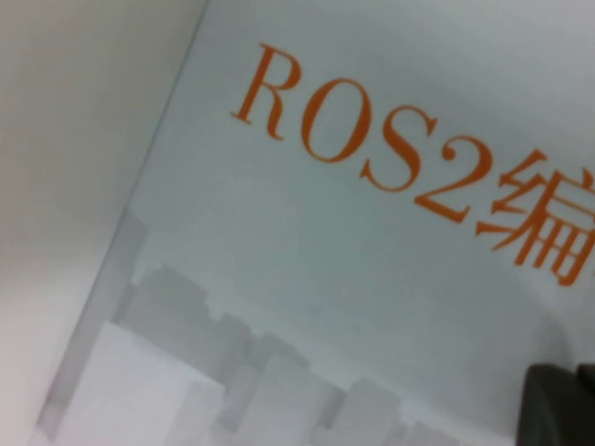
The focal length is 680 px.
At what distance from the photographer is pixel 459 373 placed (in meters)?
0.128

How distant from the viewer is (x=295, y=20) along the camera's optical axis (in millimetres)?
140

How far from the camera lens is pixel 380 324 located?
0.435 ft

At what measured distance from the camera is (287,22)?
0.461 ft

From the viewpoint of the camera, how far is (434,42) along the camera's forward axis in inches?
5.14

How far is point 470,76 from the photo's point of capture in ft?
0.420

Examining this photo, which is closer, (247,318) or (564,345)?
(564,345)

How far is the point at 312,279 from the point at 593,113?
60 millimetres

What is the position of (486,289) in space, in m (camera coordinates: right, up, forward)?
(0.035, -0.012, 0.126)

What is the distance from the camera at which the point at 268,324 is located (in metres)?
0.140

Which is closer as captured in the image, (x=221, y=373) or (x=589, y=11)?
(x=589, y=11)

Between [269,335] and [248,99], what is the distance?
5.0cm

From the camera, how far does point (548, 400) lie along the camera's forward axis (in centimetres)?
10.2

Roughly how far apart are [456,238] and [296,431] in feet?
0.168

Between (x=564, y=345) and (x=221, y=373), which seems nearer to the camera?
(x=564, y=345)

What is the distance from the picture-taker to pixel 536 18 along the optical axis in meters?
0.124

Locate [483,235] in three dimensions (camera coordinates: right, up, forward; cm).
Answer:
(3.5, -0.2, 12.6)

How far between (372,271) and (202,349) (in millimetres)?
41

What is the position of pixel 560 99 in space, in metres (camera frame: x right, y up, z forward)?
(0.047, 0.022, 0.122)

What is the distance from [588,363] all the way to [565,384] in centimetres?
1.3

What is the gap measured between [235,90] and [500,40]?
54 mm
